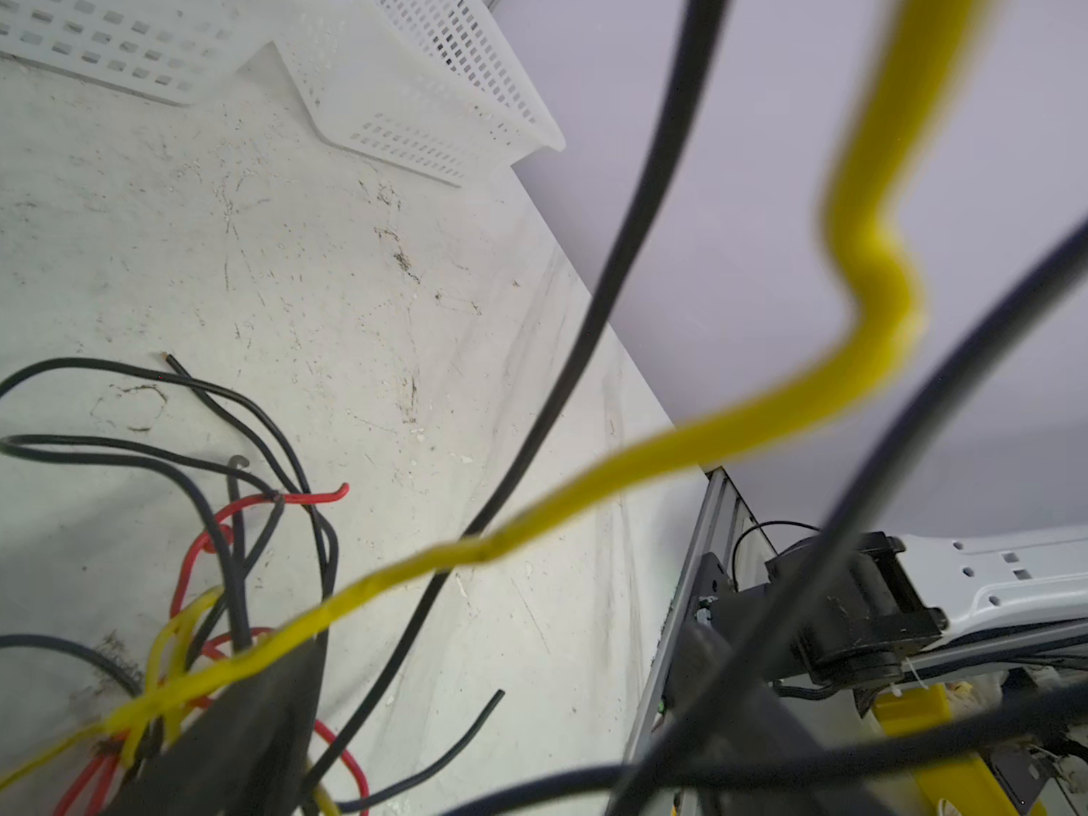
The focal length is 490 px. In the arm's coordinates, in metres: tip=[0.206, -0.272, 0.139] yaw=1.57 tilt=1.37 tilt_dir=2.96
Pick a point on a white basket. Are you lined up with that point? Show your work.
White basket: pixel (409, 76)
Spot straight below the gripper: (234, 777)
Offset right in the image ≈ -0.058 m (measured parallel to the ground, though from here the point appears right of the landing spot)
Offset up in the image ≈ 0.319 m
Image right, in the arm's axes = (cos(yaw), sin(yaw)) = (cos(1.57), sin(1.57)) = (0.001, 1.000)
Image up, in the arm's axes = (-sin(yaw), cos(yaw)) = (-1.000, 0.001)
Move = offset right × image right + offset up × image up = -0.058 × (0.001, 1.000) + 0.319 × (-1.000, 0.001) = (-0.319, -0.058) m
Target = tip + move = (0.206, -0.272) + (-0.319, -0.058) = (-0.113, -0.330) m
Length of the move = √((-0.319)² + (-0.058)²) = 0.324 m
Lined up (within 0.02 m)? 0.324 ≥ 0.02, so no
